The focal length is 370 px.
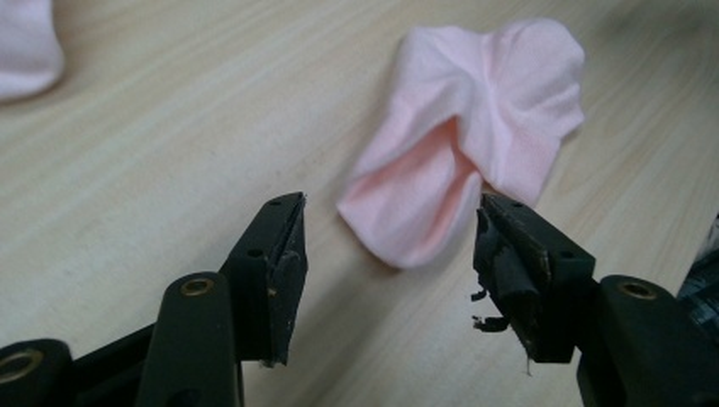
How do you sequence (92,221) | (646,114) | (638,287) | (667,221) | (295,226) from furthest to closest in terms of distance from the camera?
(646,114) > (667,221) > (92,221) > (295,226) > (638,287)

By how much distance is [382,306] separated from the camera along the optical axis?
134mm

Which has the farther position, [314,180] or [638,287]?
[314,180]

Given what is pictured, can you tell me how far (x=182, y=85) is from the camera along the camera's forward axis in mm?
152

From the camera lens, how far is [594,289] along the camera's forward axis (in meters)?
0.07

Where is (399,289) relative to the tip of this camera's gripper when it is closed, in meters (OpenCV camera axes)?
(0.005, 0.024, 0.024)

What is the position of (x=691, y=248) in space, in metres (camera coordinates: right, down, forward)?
(0.154, 0.021, 0.170)

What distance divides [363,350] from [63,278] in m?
0.10

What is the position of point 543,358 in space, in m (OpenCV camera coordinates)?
(0.037, 0.032, 0.074)

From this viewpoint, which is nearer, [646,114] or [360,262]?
[360,262]

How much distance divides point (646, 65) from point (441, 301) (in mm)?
194

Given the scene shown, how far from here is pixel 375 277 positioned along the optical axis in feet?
0.45

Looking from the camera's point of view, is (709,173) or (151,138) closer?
(151,138)

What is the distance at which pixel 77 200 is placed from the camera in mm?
129

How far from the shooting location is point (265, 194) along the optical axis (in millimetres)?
142

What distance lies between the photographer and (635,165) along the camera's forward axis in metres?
0.18

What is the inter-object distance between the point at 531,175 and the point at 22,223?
0.645ft

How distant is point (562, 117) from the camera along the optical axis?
177 mm

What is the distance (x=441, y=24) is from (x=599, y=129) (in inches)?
3.84

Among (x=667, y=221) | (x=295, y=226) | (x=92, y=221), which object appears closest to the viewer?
(x=295, y=226)

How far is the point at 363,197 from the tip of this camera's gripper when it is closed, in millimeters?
35

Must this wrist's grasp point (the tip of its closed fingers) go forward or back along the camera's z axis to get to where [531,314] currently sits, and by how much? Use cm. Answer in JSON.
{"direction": "back", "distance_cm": 3.8}

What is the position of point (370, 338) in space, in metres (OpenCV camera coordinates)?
(0.004, 0.047, 0.130)

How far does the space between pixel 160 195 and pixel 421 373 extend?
0.373ft

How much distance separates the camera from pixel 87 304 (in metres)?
0.12

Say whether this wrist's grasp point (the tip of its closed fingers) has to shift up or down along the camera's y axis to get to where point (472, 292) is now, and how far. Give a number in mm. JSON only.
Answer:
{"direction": "down", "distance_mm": 27}

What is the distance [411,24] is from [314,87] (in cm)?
6.7
